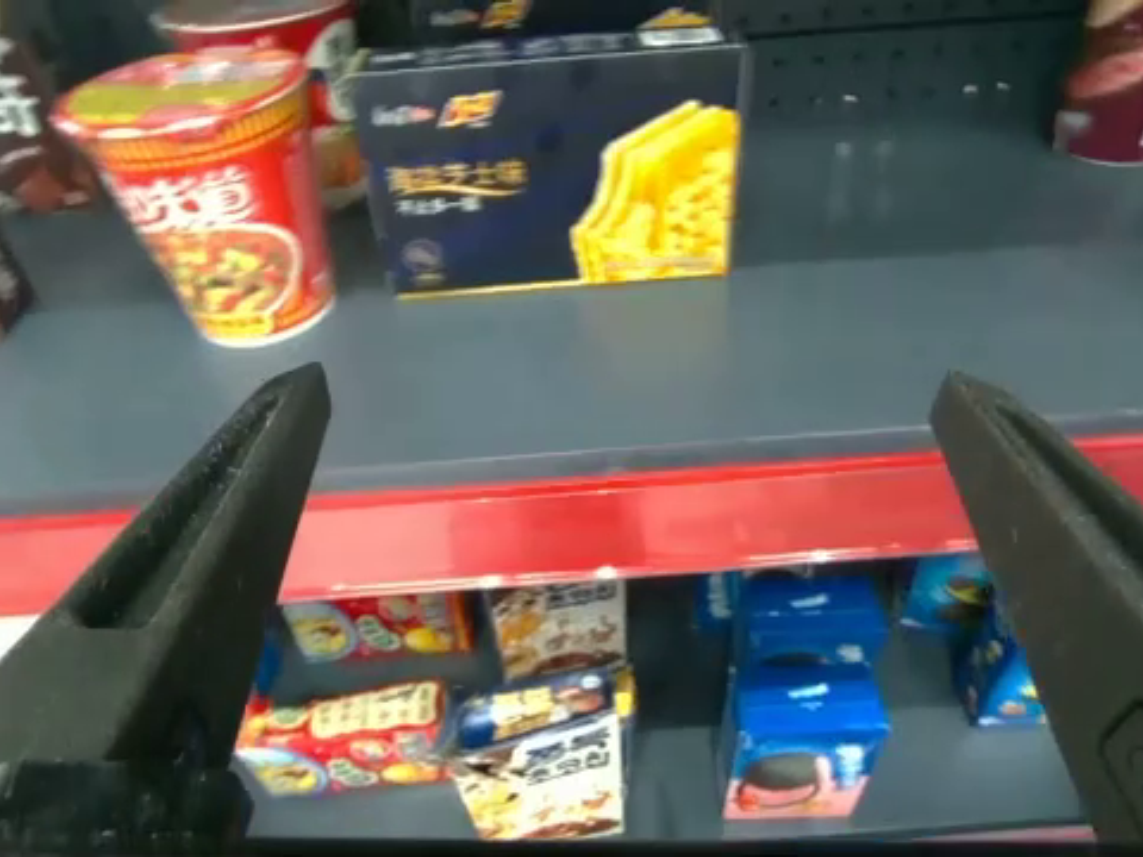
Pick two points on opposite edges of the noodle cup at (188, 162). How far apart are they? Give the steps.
Actual size ≈ 12.0 cm
Opposite edges: (175, 53), (210, 339)
Size in the image = √((210 - 175)² + (339 - 53)²) = 288 px
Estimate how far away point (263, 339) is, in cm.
34.2
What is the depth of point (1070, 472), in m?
0.096
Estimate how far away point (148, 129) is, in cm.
27.2
